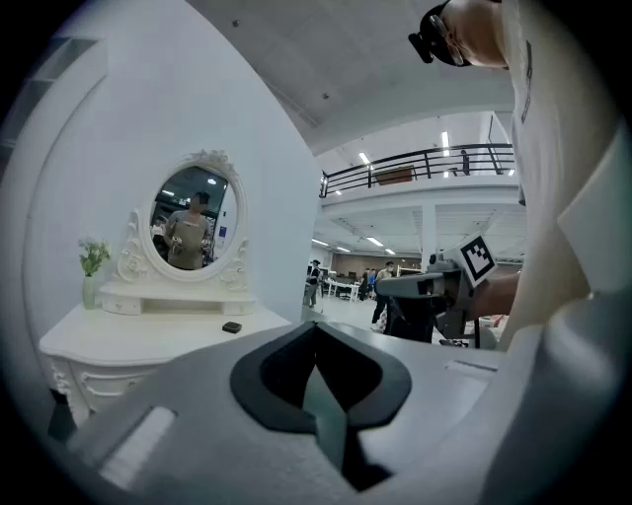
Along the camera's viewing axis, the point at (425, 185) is 2252 mm out.
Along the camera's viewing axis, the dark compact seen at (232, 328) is 517 mm out.
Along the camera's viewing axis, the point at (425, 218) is 2246 mm out.
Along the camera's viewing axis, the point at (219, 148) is 678 mm out.
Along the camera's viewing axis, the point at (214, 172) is 706 mm out.
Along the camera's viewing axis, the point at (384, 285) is 215 mm out.
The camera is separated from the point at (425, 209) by 2259 mm.
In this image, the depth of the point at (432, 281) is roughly 187 mm.
